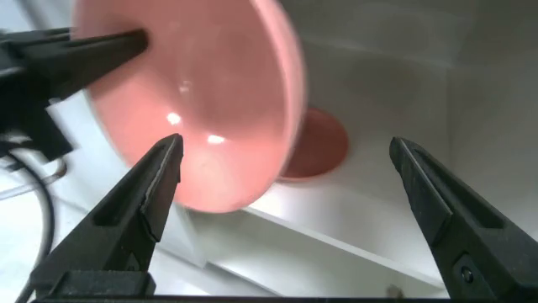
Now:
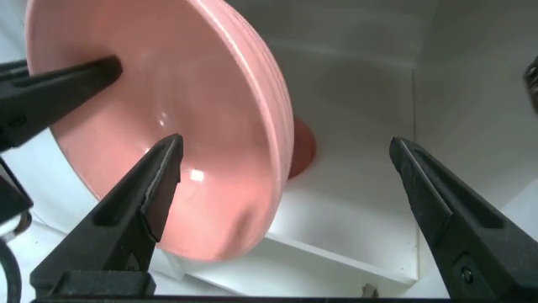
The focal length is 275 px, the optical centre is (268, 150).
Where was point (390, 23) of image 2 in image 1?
[427, 20]
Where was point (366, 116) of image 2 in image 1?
[399, 115]
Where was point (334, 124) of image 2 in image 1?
[366, 122]
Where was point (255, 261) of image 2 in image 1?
[277, 254]
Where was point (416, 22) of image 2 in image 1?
[455, 19]
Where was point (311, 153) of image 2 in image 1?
[342, 150]
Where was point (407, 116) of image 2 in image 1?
[441, 116]
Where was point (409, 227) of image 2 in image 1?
hidden
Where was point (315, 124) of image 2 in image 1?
[346, 120]
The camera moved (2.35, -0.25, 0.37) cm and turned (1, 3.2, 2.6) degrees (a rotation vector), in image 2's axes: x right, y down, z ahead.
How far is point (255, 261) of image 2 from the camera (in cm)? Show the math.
Match in image 1: (277, 254)
Lens distortion: small
Corrected for the turn = (277, 254) rotated by (-1, -3.2, -2.6) degrees = (266, 259)
Shift in x = 266 - 255 = 11 px
Pixels from centre = 266 - 268 = -2 px
Depth = (focal length × move right - pixels from centre × move ahead) / shift = (275 × 2.35 - (-2) × 0.37) / 11 = (646.25 - (-0.74)) / 11 = 646.99 / 11 = 58.8 cm
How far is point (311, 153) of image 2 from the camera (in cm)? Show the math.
Match in image 1: (342, 150)
Lens distortion: small
Corrected for the turn = (342, 150) rotated by (-1, -3.2, -2.6) degrees = (326, 152)
Shift in x = 326 - 311 = 15 px
Pixels from centre = 326 - 268 = 58 px
Depth = (focal length × move right - pixels from centre × move ahead) / shift = (275 × 2.35 - 58 × 0.37) / 15 = (646.25 - 21.46) / 15 = 624.79 / 15 = 41.7 cm
